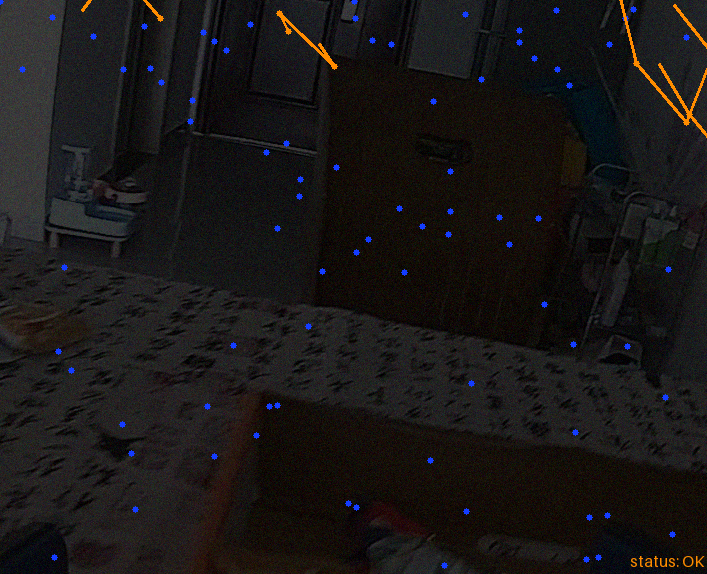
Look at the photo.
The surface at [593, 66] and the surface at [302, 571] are three hundred one centimetres apart.
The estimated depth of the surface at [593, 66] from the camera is two hundred ninety-eight centimetres.
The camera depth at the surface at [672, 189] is two hundred thirty-three centimetres.
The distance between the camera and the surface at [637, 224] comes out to two hundred four centimetres.
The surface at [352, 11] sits four hundred sixty-two centimetres from the camera.
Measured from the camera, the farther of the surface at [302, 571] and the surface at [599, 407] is the surface at [599, 407].
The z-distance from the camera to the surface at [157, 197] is three hundred fifty-two centimetres.
